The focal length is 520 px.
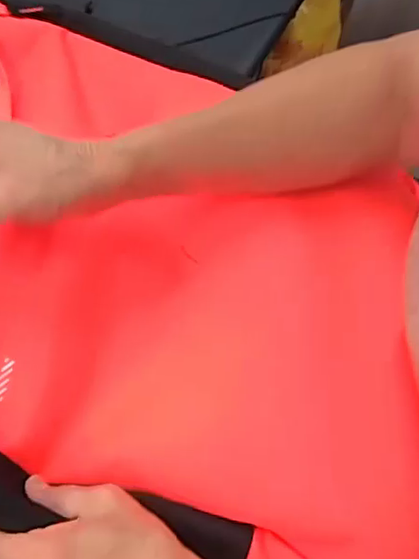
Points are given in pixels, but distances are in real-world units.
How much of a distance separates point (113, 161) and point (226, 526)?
23.4cm

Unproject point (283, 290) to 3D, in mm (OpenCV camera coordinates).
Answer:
(51, 5, 391)

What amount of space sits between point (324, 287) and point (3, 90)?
0.30 meters

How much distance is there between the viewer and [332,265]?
0.39 metres

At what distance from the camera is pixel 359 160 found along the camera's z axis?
35.8 centimetres

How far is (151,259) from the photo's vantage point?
383 millimetres

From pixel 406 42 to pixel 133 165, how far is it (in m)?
0.20

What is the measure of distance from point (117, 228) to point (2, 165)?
11.3 cm

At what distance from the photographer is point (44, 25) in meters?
0.43

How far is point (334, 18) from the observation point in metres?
0.85

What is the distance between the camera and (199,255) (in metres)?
0.39

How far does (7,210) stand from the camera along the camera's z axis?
28.2cm

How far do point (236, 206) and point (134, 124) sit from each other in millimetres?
153

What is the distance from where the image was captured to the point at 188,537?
333 millimetres

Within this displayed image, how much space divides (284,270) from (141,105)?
203 mm

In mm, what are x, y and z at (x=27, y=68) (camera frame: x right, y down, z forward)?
(-158, -183, 420)

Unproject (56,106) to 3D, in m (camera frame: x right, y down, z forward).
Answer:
(-0.139, -0.157, 0.443)

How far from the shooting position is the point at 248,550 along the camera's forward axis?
335 millimetres
